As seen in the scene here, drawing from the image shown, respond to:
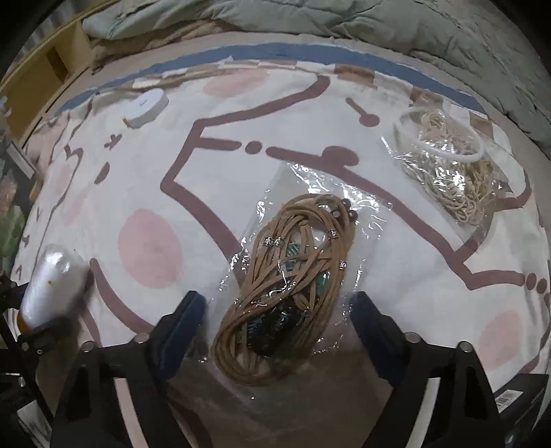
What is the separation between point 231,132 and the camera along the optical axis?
0.478ft

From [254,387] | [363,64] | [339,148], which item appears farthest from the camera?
[363,64]

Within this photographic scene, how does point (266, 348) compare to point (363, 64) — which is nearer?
point (266, 348)

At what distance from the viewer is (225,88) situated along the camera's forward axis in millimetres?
169

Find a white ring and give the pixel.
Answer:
(453,155)

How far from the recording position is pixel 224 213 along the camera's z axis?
123 millimetres

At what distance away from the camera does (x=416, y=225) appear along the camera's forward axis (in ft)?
0.367

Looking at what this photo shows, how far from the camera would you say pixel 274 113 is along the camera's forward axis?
0.149 meters

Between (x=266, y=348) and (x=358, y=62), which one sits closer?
(x=266, y=348)

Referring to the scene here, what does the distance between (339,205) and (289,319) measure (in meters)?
0.067

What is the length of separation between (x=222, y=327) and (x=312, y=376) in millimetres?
54

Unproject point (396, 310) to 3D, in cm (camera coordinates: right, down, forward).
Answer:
(6.6, 4.2, 9.8)

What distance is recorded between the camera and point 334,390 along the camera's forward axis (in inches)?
3.45

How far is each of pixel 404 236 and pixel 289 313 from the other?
3.15 inches

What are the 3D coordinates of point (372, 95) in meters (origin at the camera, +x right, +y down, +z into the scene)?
(0.089, -0.126, 0.150)

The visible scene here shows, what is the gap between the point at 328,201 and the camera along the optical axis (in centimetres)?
11.9

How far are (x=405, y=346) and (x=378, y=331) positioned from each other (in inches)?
0.59

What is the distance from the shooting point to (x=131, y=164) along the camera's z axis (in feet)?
0.486
